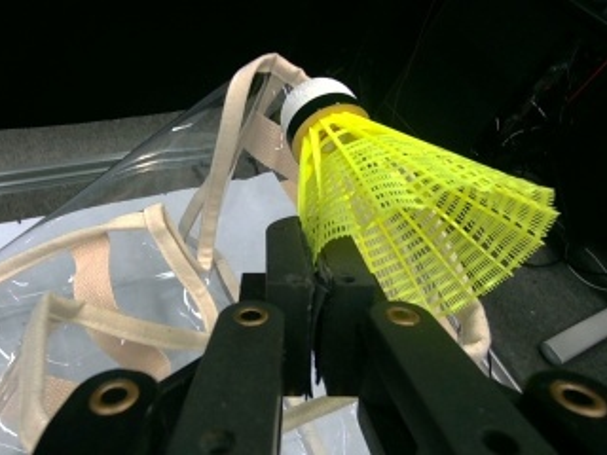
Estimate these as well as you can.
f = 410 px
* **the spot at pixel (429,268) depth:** 13 cm.
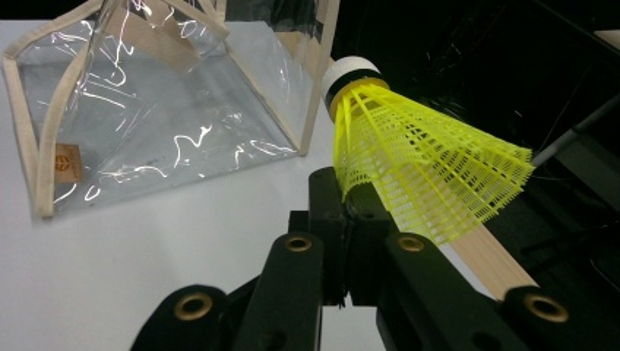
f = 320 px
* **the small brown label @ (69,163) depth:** 25 cm.
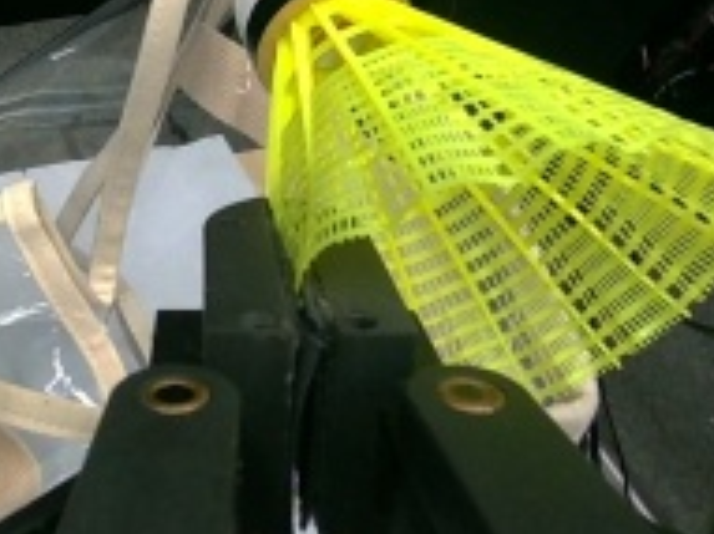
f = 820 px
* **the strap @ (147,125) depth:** 26 cm.
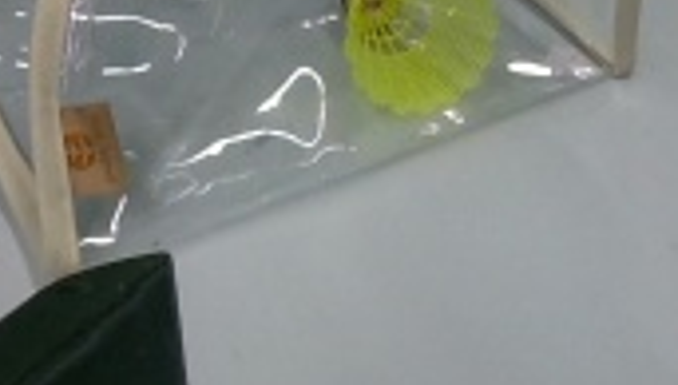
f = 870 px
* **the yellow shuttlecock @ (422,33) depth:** 36 cm.
